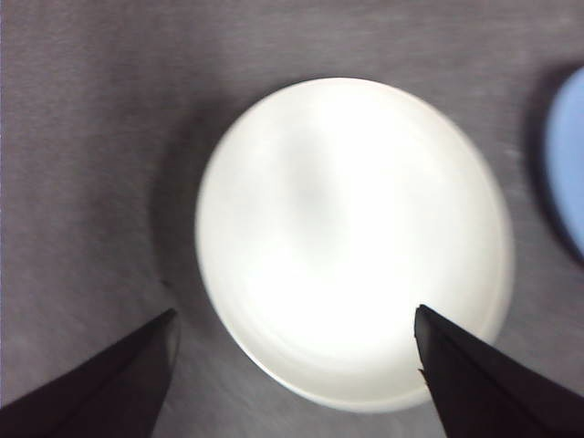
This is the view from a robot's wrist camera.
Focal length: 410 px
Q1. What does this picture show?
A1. It shows a white round dish on a dark surface, with two dark gripper fingers at the bottom and part of a blue object on the right.

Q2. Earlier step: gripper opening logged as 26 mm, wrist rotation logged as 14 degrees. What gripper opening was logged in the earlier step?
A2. The gripper opening was logged as 26 mm.

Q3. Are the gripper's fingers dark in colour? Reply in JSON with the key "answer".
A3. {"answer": "yes"}

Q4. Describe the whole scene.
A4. A round white dish sits on a dark, greyish-brown surface, with part of a blue round object at the right edge. Two dark gripper fingers reach in from the bottom corners. The view looks down from above and is slightly blurry.

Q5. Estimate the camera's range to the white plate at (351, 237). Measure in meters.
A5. 0.285 meters.

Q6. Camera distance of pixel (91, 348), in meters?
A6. 0.238 meters.

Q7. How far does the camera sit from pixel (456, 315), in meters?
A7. 0.278 meters.

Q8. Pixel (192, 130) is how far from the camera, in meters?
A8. 0.275 meters.

